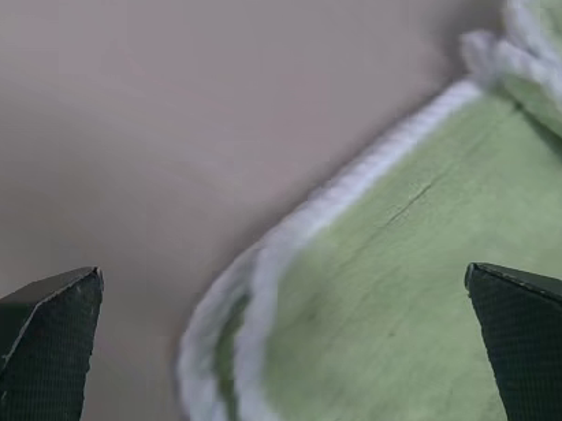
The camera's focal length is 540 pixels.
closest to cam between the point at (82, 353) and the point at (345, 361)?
The point at (82, 353).
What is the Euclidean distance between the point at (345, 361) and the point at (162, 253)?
6.4 cm.
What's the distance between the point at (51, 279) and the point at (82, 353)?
1.4 cm.
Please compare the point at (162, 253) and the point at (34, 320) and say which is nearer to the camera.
The point at (34, 320).
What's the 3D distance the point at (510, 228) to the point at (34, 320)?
19.4 cm.
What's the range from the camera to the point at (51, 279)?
8.8 cm.
